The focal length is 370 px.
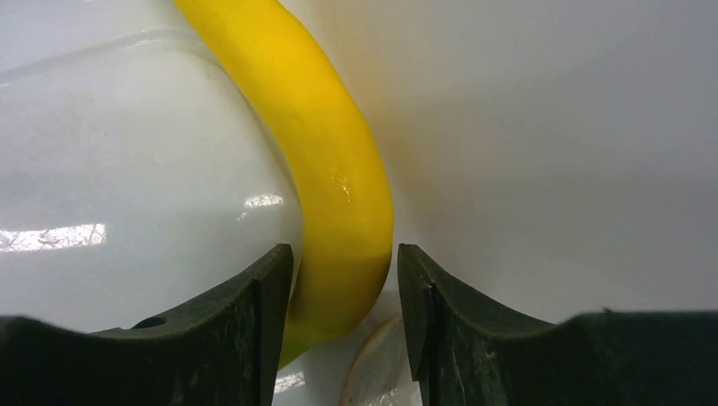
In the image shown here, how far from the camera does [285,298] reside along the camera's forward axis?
133 millimetres

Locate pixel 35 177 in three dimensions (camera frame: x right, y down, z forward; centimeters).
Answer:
(-10.8, -0.9, 12.1)

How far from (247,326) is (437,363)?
46 mm

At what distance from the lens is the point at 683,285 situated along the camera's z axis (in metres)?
0.244

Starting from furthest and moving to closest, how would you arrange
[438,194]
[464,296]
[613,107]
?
1. [613,107]
2. [438,194]
3. [464,296]

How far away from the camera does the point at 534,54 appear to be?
19.0cm

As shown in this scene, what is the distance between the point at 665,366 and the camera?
0.031 m

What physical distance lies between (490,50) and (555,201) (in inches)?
3.67

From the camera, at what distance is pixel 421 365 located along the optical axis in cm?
10.1

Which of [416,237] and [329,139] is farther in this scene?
[416,237]

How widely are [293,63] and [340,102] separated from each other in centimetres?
2.0

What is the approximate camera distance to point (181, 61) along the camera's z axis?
13.7 cm

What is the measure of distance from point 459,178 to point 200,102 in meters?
0.123

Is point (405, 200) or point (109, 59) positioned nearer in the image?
point (109, 59)

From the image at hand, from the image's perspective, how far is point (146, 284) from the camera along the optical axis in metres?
0.134

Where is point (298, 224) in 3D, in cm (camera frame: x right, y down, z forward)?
(-2.7, 0.8, 15.6)

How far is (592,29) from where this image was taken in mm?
205

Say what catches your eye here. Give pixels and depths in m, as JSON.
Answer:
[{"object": "banana", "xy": [331, 152], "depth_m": 0.123}]
